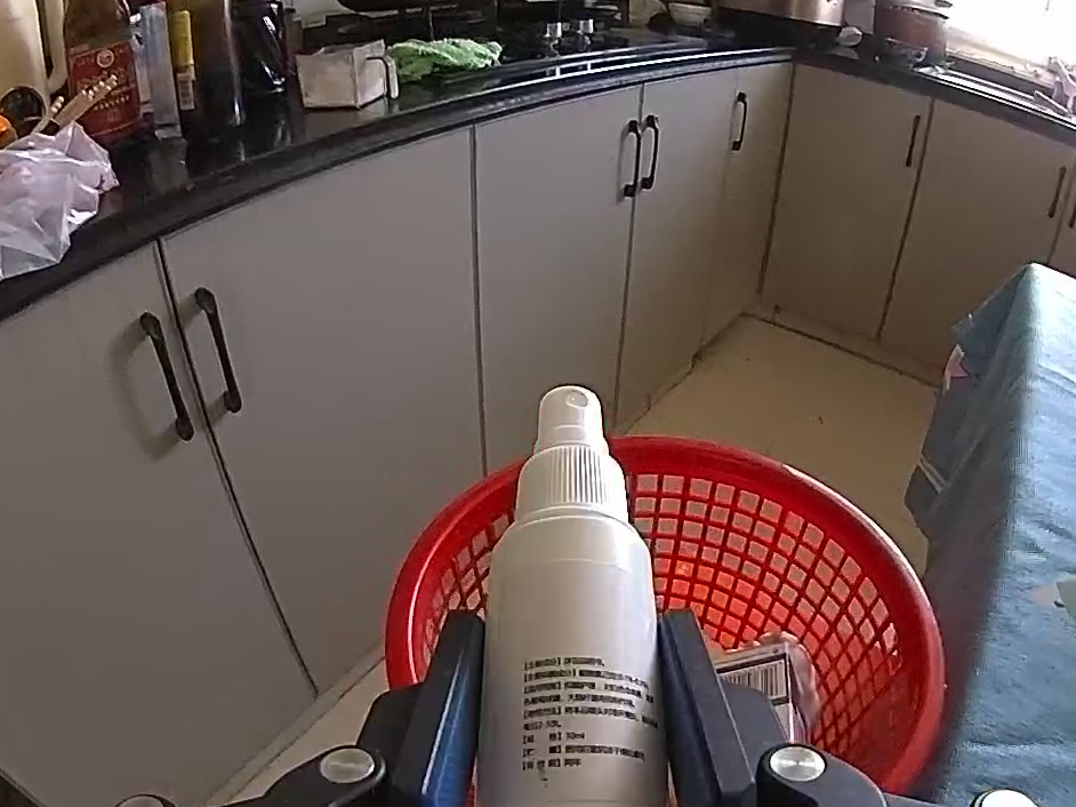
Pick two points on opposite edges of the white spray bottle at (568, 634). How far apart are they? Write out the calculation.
Physical size ~ 2.8 cm
Endpoints: (486, 631), (657, 639)
Size in the image = sqrt((657 - 486)**2 + (639 - 631)**2) = 171 px
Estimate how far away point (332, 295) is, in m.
0.67
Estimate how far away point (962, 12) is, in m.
1.57
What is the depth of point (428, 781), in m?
0.08
